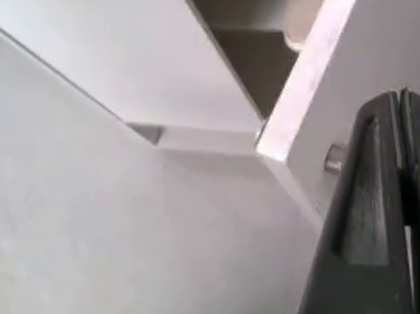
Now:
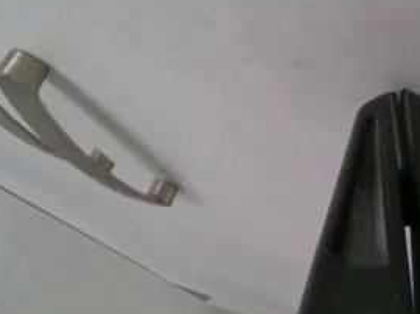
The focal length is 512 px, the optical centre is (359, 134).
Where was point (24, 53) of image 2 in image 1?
out of view
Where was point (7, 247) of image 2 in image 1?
out of view
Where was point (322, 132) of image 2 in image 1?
out of view
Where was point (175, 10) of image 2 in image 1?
out of view
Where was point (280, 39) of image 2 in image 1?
out of view
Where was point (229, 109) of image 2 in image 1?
out of view
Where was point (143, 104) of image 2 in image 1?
out of view
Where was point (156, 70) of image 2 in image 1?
out of view
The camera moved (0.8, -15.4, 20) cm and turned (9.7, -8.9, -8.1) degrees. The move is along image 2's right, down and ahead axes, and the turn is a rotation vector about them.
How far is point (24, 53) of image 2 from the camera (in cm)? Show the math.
Match in image 1: out of view, so can't triangulate
Depth ≈ 16.5 cm
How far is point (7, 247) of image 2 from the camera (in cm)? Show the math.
Match in image 1: out of view, so can't triangulate
Depth ≈ 105.9 cm
